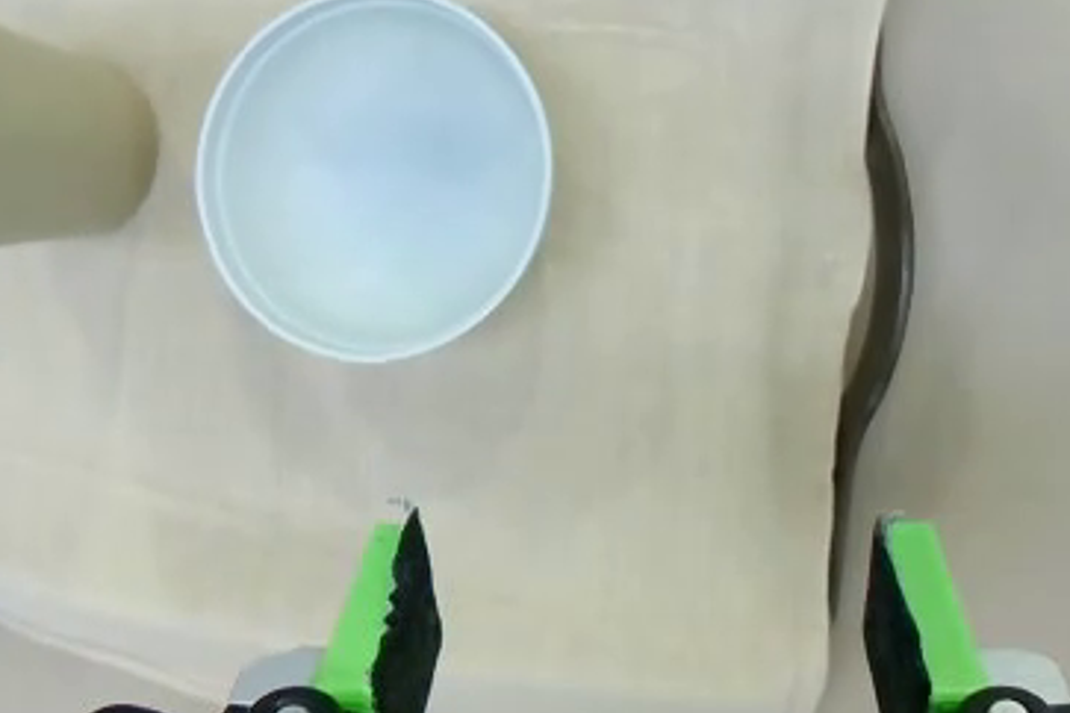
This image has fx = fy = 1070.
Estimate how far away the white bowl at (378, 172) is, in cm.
36.4
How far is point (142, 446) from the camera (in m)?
0.411
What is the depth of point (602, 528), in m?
0.374
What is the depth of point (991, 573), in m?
0.348
